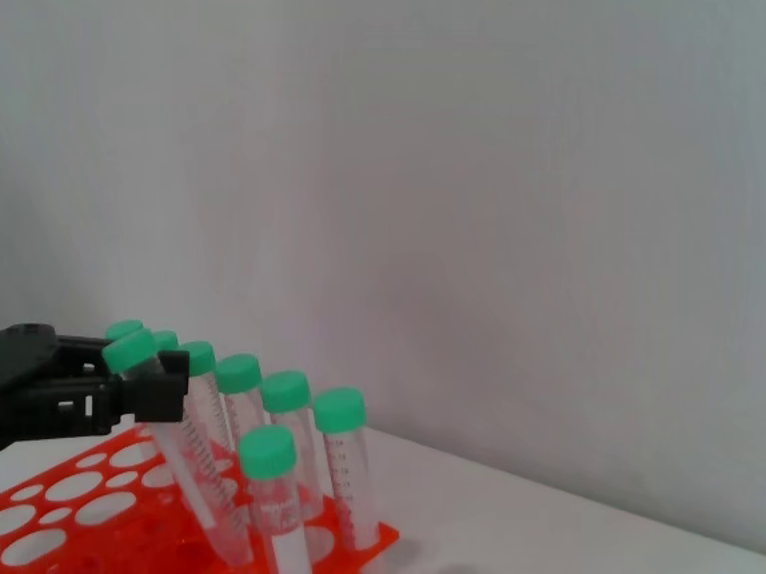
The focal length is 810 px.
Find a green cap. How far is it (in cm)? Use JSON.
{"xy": [268, 454], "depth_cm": 32.7}
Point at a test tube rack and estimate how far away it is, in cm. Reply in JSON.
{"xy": [126, 523], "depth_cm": 43.6}
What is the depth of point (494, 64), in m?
0.418
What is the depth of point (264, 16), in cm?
50.6
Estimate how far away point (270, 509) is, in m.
0.337
